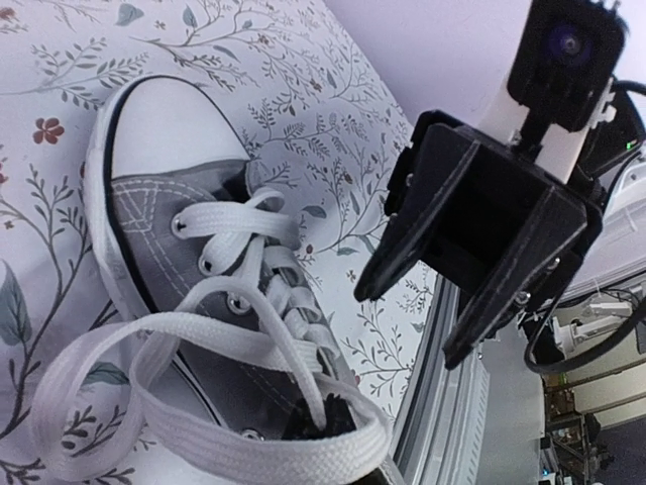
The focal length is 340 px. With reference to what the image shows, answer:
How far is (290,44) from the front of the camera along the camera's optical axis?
34.2 cm

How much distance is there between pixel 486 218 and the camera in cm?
14.2

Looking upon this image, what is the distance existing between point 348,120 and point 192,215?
0.301 meters

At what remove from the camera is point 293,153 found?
0.263m

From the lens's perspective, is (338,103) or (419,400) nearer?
(419,400)

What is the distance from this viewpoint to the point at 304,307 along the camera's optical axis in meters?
0.105

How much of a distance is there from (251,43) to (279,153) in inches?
4.98

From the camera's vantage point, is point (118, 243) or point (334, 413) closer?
point (334, 413)

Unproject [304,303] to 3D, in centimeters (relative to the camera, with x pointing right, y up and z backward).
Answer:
(-0.5, -2.1, -10.7)

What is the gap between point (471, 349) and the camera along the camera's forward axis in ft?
0.279

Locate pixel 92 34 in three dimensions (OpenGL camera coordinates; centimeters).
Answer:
(-14.0, 12.5, -15.4)

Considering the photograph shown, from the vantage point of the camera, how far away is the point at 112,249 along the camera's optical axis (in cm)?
10.6

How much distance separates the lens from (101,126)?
0.372ft

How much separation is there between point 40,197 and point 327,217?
0.645 feet

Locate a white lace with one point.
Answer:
(202, 433)

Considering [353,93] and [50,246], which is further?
[353,93]

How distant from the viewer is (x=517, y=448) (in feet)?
1.380

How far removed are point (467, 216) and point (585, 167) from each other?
10.3cm
